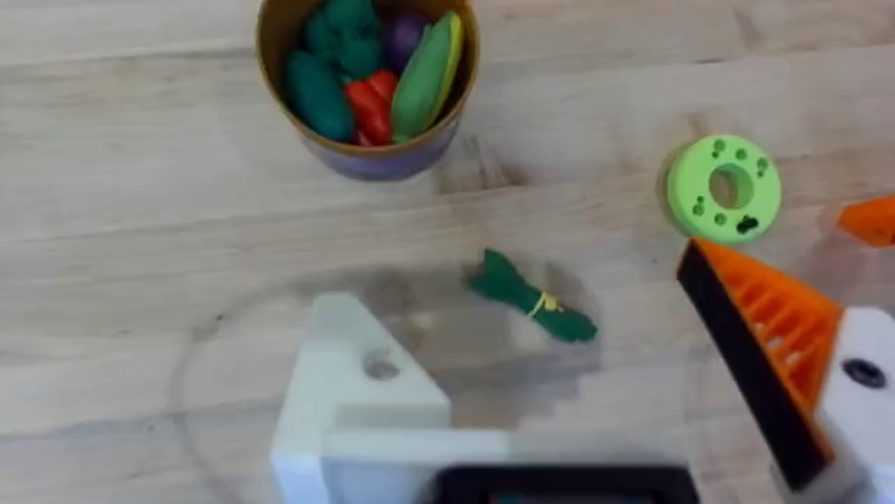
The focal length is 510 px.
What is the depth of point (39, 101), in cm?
40.5
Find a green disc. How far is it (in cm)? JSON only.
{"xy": [732, 223], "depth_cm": 41.8}
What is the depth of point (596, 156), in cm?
43.9
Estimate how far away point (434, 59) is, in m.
0.34
